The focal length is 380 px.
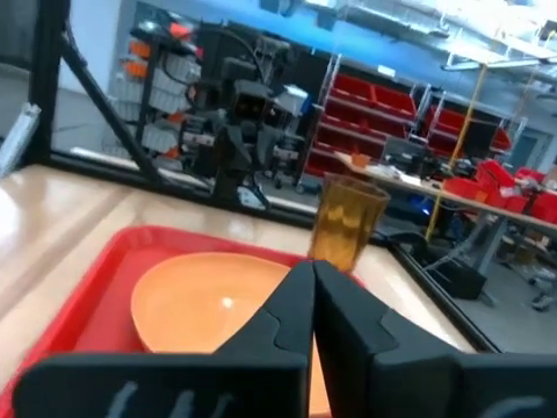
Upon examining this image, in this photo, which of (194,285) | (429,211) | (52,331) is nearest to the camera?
(52,331)

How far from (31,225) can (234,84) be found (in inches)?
12.74

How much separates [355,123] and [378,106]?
29.9cm

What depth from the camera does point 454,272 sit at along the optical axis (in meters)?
2.905

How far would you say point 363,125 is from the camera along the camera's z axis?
4.098 meters

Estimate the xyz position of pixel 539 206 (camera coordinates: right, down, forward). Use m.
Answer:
(1.891, -0.022, 2.718)

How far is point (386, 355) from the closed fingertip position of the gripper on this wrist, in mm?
54

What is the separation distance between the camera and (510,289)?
3.362 meters

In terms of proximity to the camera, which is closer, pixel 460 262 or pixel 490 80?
pixel 460 262

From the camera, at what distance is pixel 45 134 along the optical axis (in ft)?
2.166

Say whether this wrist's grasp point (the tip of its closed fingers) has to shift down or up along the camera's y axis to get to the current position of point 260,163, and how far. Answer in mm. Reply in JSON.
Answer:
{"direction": "up", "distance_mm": 78}

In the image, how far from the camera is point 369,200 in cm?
45.7

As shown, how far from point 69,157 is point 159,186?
0.185 m

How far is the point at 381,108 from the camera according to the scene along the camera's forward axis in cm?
402.8

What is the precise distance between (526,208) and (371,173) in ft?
4.008

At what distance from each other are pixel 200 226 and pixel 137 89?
7.303 ft

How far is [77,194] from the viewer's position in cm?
59.9

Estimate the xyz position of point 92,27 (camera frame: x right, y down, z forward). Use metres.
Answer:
(-2.204, -2.149, 4.370)

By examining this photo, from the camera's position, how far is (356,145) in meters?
4.162

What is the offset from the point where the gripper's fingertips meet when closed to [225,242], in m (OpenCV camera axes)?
(-0.086, 0.029, 0.431)

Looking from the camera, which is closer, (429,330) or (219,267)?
(219,267)

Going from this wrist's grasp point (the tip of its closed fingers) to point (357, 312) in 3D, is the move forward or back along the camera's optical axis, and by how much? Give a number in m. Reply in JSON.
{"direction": "back", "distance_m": 0.038}

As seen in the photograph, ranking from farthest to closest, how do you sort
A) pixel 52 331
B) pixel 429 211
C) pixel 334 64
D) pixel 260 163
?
pixel 334 64, pixel 429 211, pixel 260 163, pixel 52 331

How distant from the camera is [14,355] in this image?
0.280 meters

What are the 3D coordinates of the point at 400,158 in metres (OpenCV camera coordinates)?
(0.901, -0.373, 2.768)

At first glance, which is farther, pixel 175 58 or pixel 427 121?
pixel 427 121

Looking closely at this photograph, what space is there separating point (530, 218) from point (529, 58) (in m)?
3.216
